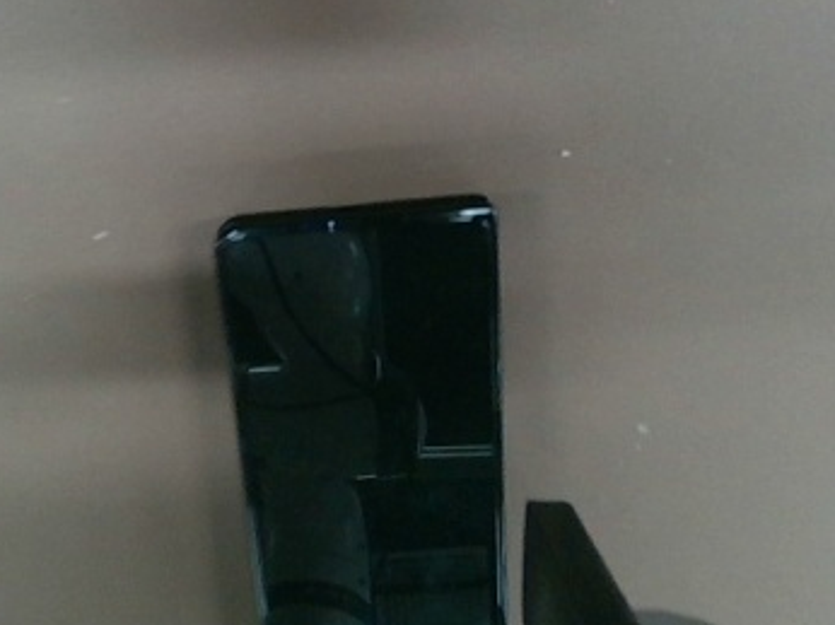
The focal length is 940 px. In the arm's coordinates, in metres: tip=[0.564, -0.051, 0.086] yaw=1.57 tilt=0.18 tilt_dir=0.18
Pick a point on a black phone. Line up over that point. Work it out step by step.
Black phone: at (358, 310)
Where the gripper would land: (263, 327)
Error right in the picture ≈ 0.025 m
Error up in the picture ≈ 0.005 m
Picture right, in the arm's axes = (cos(yaw), sin(yaw)) = (cos(1.57), sin(1.57)) = (0.001, 1.000)
Picture up, in the arm's axes = (-sin(yaw), cos(yaw)) = (-1.000, 0.001)
Move = error right × picture right + error up × picture up = 0.025 × (0.001, 1.000) + 0.005 × (-1.000, 0.001) = (-0.005, 0.025) m
Goal = tip + move = (0.564, -0.051) + (-0.005, 0.025) = (0.559, -0.026) m
Distance to move = √((-0.005)² + 0.025²) = 0.025 m
Lined up before the move (within 0.02 m)? 0.025 ≥ 0.02, so no
